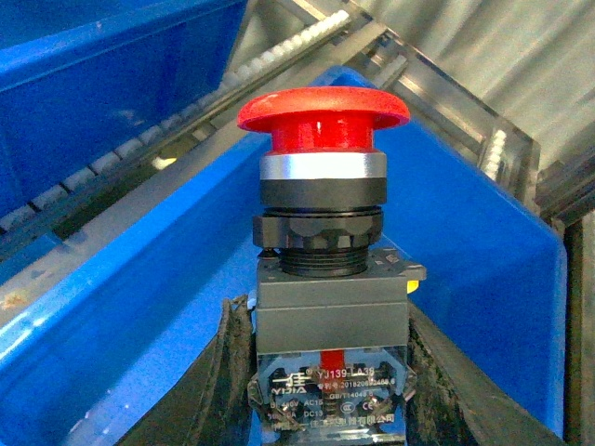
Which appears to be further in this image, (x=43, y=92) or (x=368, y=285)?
(x=43, y=92)

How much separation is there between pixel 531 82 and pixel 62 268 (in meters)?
1.002

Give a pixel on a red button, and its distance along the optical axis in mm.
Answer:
(323,115), 74 mm

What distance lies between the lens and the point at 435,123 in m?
0.944

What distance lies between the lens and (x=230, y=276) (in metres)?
0.419

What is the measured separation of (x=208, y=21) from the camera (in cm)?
41.2

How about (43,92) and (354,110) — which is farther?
(43,92)

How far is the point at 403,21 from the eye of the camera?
902 mm

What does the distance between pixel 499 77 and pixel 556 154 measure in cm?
22.6

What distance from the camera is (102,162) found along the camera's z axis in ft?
1.457

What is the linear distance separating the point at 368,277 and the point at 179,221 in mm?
200

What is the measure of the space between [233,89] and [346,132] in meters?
0.587

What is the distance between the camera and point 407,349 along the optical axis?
8.5cm

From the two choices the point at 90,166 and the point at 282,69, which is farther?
the point at 282,69

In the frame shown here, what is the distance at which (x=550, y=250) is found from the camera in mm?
427

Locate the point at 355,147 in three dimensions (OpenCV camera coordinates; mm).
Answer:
(12, -17, 78)

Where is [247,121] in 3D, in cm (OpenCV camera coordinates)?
(-1.1, -2.2, 7.8)

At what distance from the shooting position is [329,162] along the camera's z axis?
74 mm

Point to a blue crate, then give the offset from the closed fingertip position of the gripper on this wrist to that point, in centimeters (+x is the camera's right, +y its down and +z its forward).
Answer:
(483,233), offset (22.8, -1.5, 36.6)
